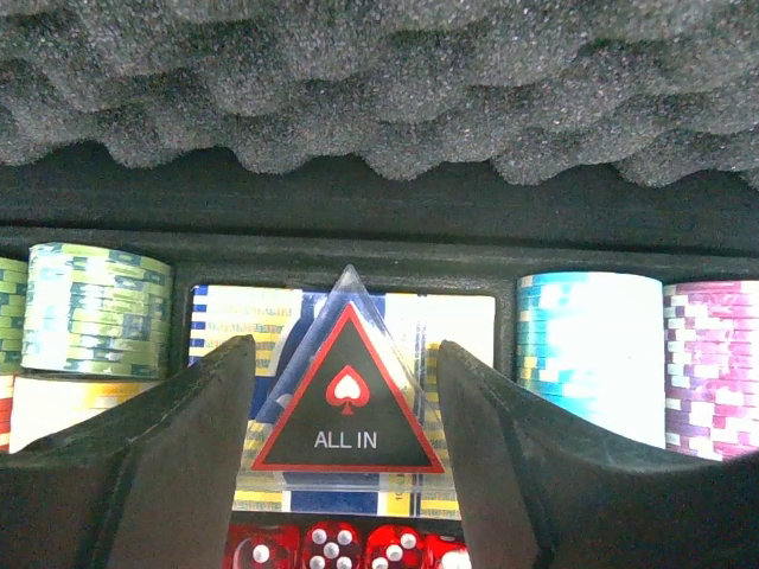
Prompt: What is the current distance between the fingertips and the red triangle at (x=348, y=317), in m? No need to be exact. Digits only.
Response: 0.01

